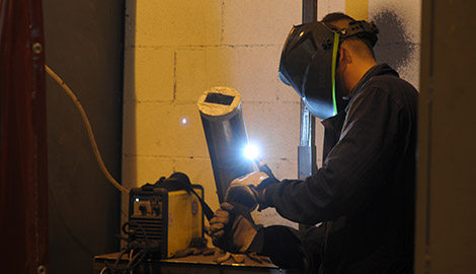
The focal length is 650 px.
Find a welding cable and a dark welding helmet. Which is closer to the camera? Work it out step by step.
Welding cable: at (87, 129), depth ≈ 266.0 cm
Dark welding helmet: at (318, 62), depth ≈ 221.0 cm
Compare the depths: 221.0 < 266.0
Closer: dark welding helmet
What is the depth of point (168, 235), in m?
2.450
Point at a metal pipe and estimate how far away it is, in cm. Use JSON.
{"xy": [224, 135], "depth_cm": 243.1}
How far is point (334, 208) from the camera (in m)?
1.931
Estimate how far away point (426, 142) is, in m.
1.470
